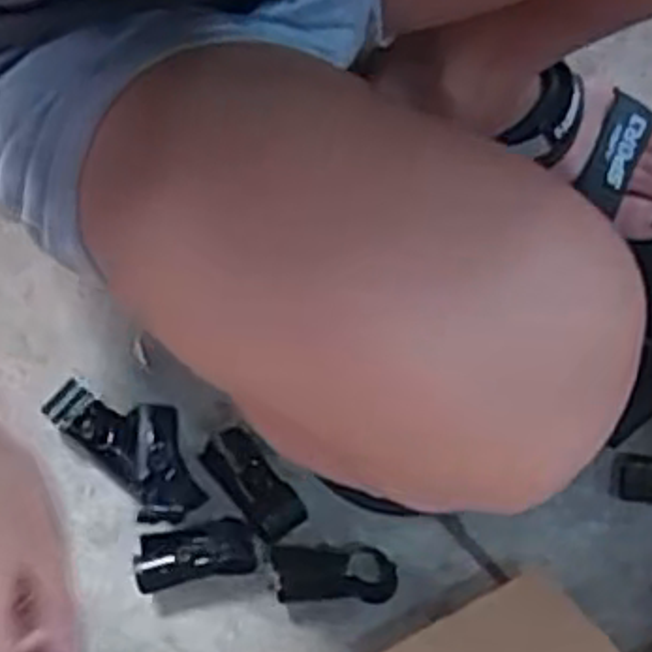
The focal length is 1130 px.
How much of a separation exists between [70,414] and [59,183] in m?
0.300

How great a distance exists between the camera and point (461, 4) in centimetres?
63.0

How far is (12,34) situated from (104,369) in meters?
0.322

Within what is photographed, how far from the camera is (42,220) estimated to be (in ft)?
1.735

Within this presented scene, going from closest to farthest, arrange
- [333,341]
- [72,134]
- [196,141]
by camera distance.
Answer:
1. [333,341]
2. [196,141]
3. [72,134]

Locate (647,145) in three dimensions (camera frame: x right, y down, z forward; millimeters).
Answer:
(230, -129, 827)

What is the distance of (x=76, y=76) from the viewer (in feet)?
1.693

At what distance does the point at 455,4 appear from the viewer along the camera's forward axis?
632 millimetres

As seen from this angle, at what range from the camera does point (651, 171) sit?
32.51 inches

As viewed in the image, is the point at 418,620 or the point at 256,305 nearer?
the point at 256,305

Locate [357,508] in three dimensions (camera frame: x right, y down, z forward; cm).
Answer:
(2.2, 12.7, 78.3)

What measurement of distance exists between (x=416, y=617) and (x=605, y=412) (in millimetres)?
399

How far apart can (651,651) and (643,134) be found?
0.359 metres

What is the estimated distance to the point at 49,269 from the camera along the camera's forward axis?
2.711ft

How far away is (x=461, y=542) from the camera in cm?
79.4

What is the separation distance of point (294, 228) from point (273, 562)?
41.4cm

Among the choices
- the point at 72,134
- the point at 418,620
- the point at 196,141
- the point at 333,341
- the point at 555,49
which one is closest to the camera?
the point at 333,341

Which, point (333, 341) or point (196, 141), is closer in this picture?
point (333, 341)

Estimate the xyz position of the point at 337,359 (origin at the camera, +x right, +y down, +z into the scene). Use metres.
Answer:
(0.004, 0.012, 0.392)

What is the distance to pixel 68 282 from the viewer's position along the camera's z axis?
2.683 feet

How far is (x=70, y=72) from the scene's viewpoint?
1.699 ft

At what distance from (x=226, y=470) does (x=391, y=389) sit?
41.8 centimetres

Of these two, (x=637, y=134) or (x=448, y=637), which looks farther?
(x=637, y=134)
